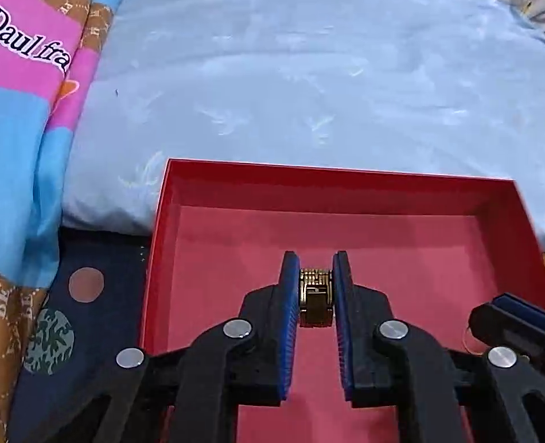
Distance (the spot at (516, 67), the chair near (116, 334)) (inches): Can't see any chair.
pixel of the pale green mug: No pale green mug in view.
